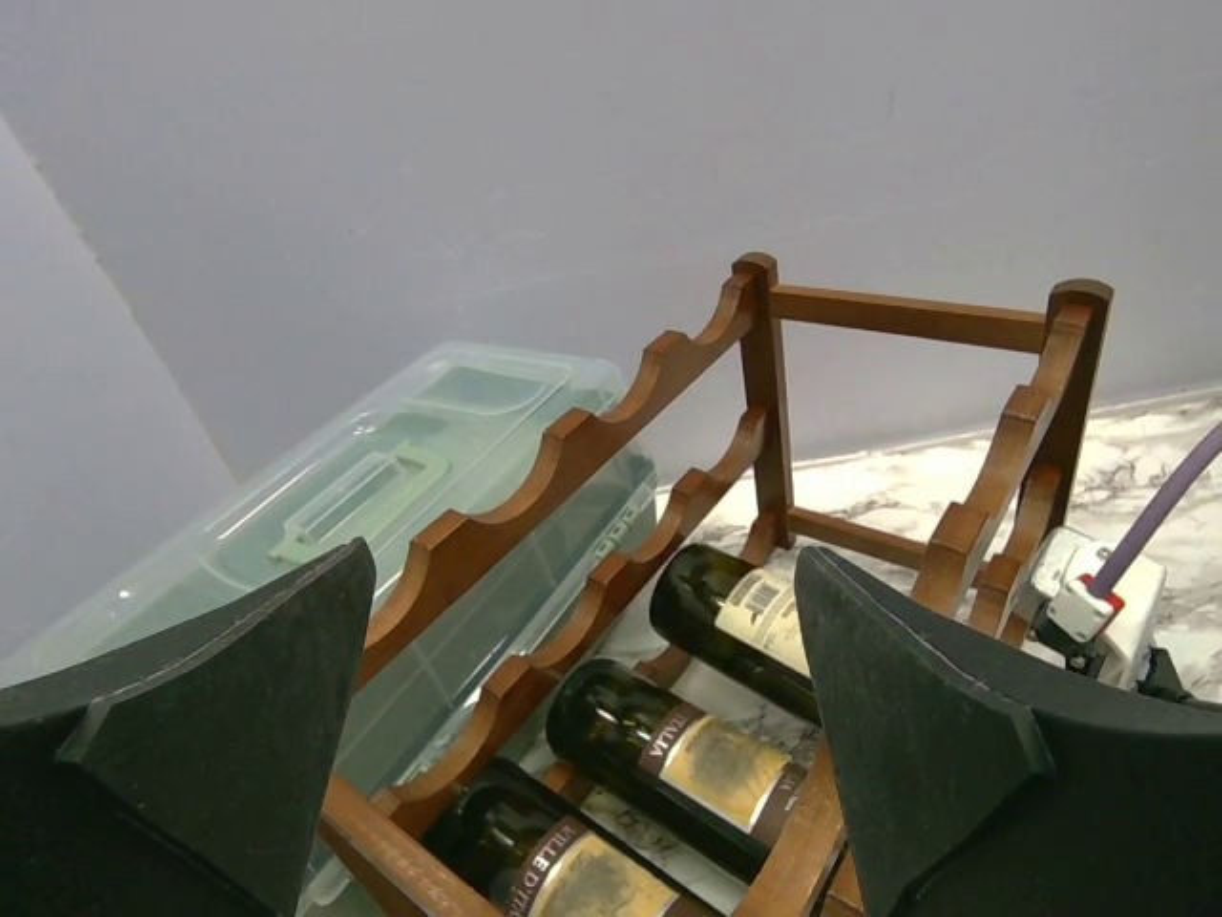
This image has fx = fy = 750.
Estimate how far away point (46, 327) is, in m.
0.539
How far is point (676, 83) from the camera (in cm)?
57.4
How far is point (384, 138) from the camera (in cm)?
58.5
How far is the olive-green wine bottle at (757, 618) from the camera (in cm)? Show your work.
True size ≈ 7.2 cm
Edge pixels: (726, 673), (781, 577)
Apparent size = √((781 - 726)² + (673 - 577)²) = 111 px
Depth = focal length · true size / apparent size = 750 · 7.2 / 111 = 48.6 cm
